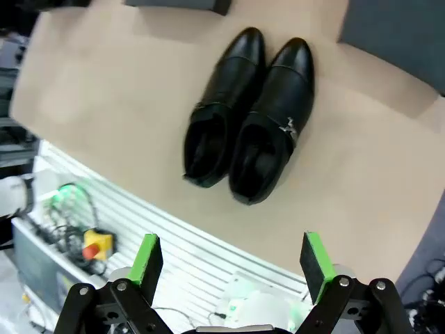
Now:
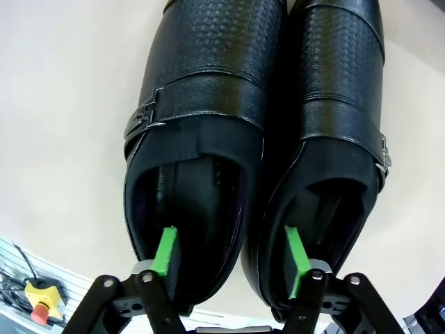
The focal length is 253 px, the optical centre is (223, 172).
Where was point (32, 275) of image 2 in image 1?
[93, 227]
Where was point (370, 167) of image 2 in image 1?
[271, 123]
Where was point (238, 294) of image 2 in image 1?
[233, 226]
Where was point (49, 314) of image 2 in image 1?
[97, 255]
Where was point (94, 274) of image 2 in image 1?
[153, 201]
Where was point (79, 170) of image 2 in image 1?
[164, 136]
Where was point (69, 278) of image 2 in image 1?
[123, 233]
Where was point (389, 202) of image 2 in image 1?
[331, 179]
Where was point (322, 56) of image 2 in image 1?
[265, 88]
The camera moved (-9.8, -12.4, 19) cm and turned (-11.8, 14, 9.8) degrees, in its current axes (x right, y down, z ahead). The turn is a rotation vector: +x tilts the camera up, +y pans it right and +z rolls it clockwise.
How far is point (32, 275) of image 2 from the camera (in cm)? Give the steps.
In image 1: (93, 227)
Lens distortion: too large to triangulate
Depth by eye ≈ 43.9 cm
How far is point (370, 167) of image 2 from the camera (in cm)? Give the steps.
In image 1: (271, 123)
Lens distortion: too large to triangulate
Depth by eye ≈ 10.4 cm
